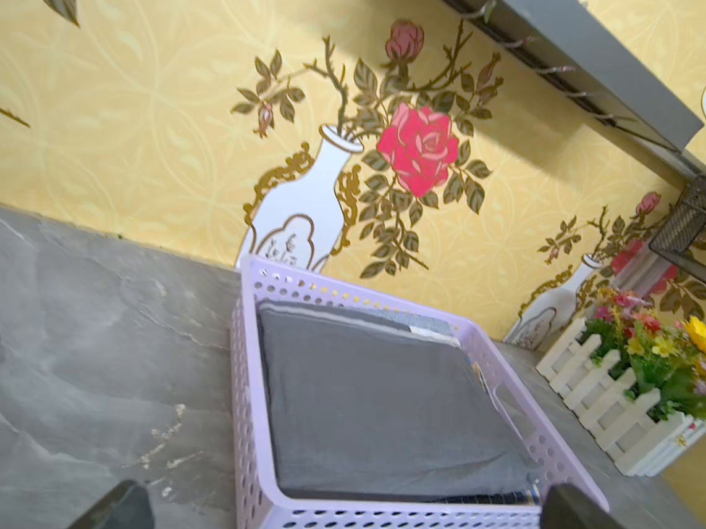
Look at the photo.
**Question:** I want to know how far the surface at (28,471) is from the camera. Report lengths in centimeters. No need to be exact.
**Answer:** About 25 centimeters.

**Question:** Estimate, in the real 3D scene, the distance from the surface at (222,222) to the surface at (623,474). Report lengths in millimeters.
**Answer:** About 665 millimeters.

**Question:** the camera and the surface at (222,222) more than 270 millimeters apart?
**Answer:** Yes.

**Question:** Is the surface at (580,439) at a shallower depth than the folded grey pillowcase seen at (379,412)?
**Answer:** No.

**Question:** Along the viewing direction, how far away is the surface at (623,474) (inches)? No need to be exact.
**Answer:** About 24 inches.

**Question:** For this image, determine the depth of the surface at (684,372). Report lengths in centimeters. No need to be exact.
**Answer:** About 58 centimeters.

